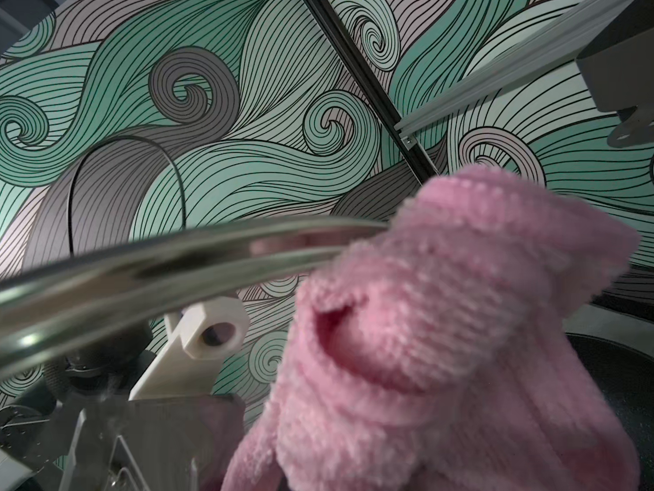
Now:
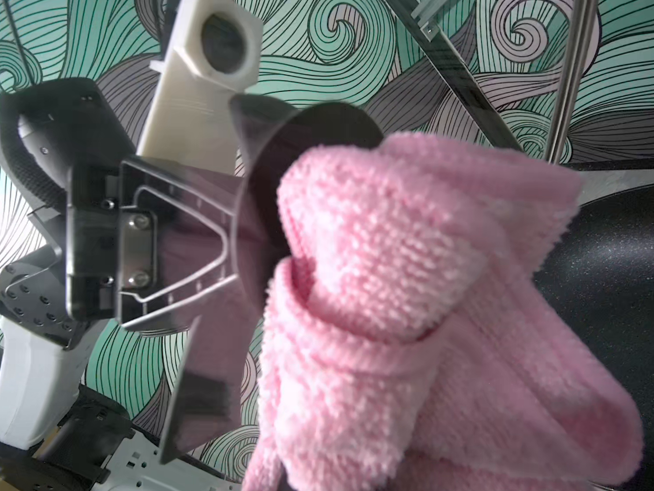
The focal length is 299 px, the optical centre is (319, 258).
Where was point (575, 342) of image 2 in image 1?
moved
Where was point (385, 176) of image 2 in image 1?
moved
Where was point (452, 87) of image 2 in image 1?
hidden
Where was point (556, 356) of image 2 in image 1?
moved
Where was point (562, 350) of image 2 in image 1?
moved
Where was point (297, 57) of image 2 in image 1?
[289, 146]
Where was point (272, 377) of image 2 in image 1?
moved
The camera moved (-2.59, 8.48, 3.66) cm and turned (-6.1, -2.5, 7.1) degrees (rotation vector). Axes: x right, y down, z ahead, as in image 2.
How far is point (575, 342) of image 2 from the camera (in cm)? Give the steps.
Same point in image 1: it moved, so can't triangulate
Depth ≈ 7.5 cm
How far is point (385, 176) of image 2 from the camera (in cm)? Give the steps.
Same point in image 1: it moved, so can't triangulate
Depth ≈ 5.2 cm
